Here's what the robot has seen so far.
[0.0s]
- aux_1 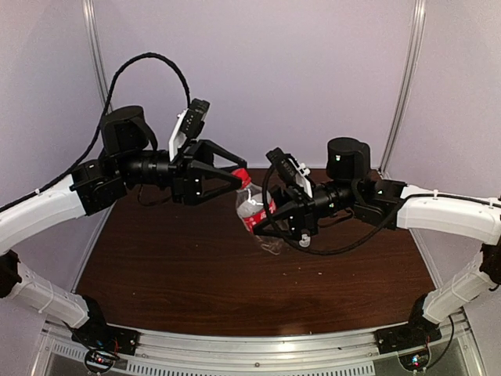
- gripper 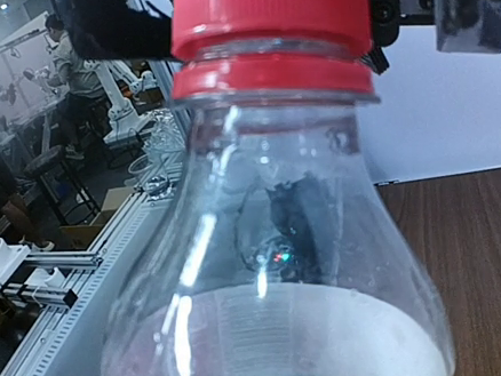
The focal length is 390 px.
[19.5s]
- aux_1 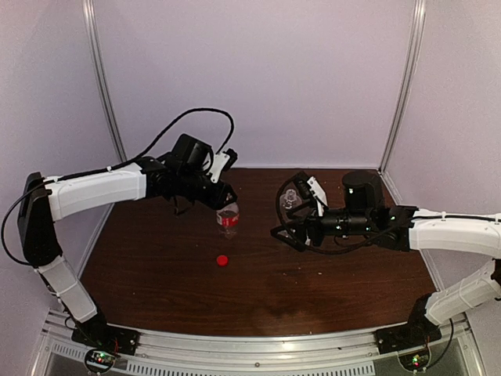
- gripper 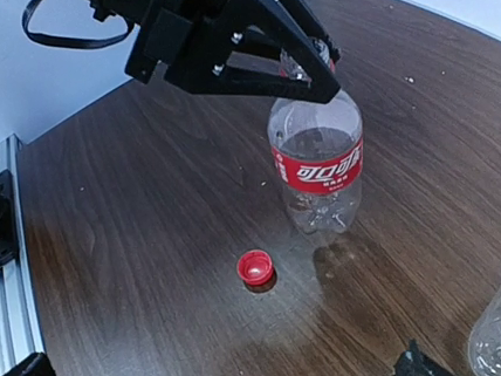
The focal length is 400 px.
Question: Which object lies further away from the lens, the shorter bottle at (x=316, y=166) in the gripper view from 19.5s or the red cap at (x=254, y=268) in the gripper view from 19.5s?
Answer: Farther: the red cap

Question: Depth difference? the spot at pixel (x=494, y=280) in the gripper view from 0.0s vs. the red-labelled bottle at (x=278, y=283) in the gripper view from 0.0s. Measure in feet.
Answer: 1.2 feet behind.

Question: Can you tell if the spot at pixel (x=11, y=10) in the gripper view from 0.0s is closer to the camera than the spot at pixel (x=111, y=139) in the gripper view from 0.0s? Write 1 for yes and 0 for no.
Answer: 0

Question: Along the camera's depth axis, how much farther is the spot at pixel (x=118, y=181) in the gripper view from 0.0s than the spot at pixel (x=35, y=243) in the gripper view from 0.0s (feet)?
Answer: My estimate is 1.4 feet.

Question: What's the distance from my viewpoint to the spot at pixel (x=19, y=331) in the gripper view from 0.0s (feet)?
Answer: About 5.9 feet from the camera.

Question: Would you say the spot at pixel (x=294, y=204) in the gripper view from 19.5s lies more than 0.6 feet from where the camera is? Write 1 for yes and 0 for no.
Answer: 1

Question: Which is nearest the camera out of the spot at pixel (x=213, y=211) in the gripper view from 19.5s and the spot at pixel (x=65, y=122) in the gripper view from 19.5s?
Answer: The spot at pixel (x=213, y=211) in the gripper view from 19.5s.

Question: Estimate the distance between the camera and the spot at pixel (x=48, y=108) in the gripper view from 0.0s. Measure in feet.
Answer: Approximately 10.2 feet.

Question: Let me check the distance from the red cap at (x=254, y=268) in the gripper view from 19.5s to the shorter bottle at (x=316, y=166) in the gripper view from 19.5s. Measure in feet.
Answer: About 0.4 feet.

